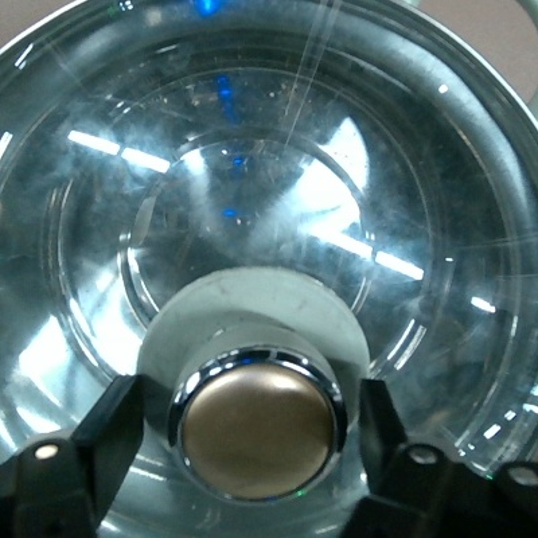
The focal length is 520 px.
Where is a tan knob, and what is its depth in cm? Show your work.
Pixel: (257, 427)
Opposite edges: (190, 466), (325, 398)
Span in the image = sqrt((325 - 190)^2 + (466 - 398)^2) = 151 px
Real span: about 3.7 cm
Depth = focal length * real span / span in the image = 520 * 3.7 / 151 = 12.7 cm
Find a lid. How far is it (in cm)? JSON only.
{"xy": [201, 121], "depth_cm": 23.1}
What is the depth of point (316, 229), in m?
0.263
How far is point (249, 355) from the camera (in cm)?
12.6
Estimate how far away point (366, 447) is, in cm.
14.3
